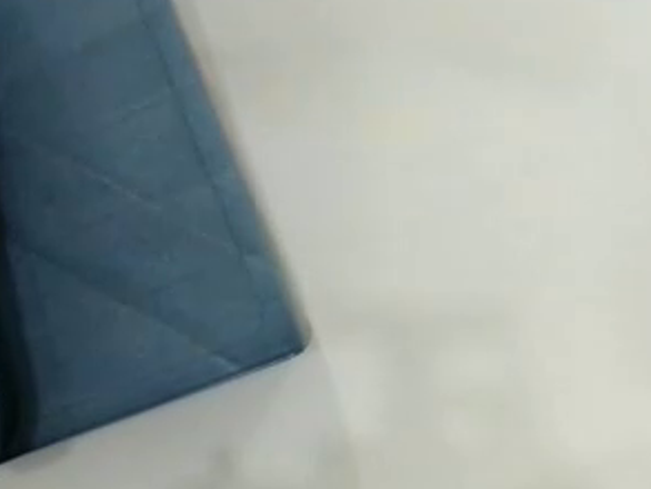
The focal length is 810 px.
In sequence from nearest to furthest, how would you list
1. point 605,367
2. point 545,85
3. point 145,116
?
point 145,116, point 605,367, point 545,85

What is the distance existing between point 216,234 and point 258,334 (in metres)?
0.041

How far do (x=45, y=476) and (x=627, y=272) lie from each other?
0.954 feet

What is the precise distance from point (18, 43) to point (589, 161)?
25.7cm

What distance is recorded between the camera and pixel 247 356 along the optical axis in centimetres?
30.1

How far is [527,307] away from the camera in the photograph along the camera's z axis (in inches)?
14.05

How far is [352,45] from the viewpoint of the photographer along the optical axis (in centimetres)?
38.9

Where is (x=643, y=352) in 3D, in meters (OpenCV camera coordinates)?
(0.146, 0.045, 0.348)

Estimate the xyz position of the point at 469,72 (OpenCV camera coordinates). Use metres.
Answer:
(0.070, -0.084, 0.382)

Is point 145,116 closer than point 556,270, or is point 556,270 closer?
point 145,116

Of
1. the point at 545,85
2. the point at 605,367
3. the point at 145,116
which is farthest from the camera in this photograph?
the point at 545,85

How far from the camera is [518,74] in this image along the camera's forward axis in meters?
0.380

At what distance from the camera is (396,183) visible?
37.3 cm

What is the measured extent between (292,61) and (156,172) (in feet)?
0.391

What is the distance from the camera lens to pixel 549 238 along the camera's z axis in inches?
14.28

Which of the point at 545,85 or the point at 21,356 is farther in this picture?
the point at 545,85

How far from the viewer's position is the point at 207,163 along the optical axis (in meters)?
0.300

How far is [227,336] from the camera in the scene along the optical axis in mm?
301

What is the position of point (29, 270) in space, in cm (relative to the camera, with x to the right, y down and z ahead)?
(-11.6, 0.8, 30.2)

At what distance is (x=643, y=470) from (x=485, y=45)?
0.693ft

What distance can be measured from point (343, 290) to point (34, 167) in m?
0.146

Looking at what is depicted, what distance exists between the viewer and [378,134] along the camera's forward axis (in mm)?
379
